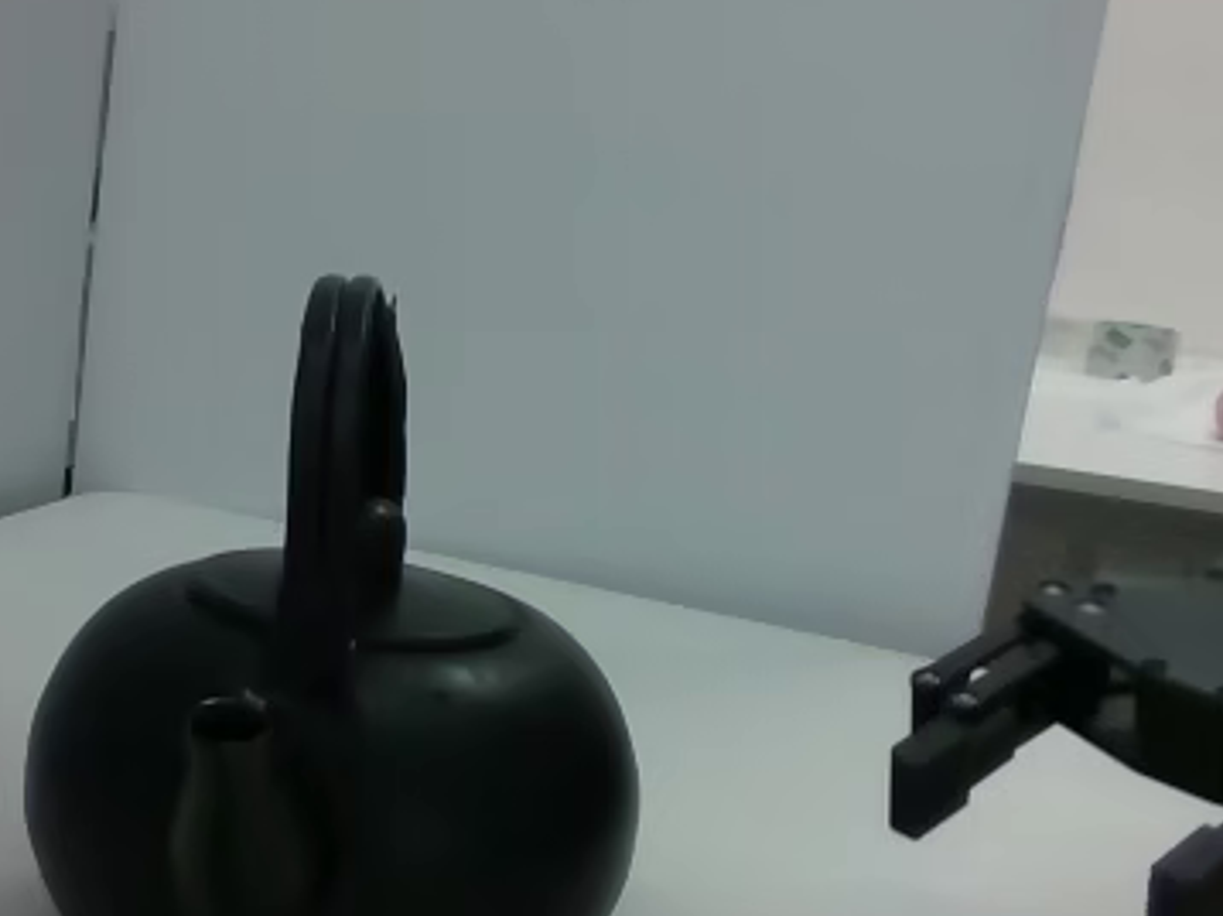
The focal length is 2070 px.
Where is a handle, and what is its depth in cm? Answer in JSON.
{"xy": [336, 579], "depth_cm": 40.5}
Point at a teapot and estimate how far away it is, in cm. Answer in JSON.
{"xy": [336, 777], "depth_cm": 39.8}
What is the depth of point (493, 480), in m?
0.880
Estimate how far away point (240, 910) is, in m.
0.382
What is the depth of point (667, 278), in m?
0.839
